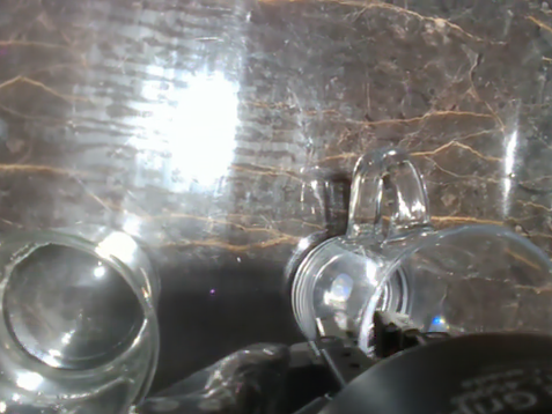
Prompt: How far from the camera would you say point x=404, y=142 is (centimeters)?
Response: 33 centimeters

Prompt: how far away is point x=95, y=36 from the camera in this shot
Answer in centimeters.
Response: 29 centimeters

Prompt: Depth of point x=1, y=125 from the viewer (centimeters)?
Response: 28 centimeters

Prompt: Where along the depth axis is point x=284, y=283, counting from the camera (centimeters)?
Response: 32 centimeters

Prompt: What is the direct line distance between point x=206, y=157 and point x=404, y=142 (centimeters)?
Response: 12 centimeters

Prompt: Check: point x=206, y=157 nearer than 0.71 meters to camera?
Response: yes

